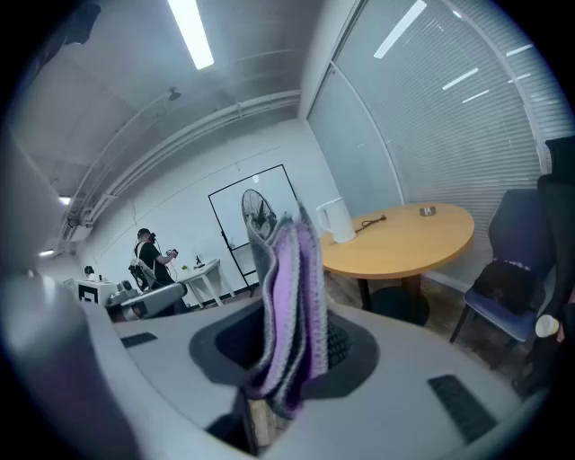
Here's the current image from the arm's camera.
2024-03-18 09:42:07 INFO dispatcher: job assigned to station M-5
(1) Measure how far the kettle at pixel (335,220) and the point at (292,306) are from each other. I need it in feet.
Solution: about 2.5 ft
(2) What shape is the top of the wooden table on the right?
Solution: The tabletop is round.
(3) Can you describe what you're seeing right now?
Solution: I see a purple and grey folded cloth close in front of me in an office-like room, with furniture, a whiteboard and a person standing in the background.
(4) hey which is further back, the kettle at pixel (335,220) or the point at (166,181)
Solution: the point at (166,181)
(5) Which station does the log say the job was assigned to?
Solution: The job was assigned to station M-5.
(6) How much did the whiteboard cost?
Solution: I can't tell from the photo.
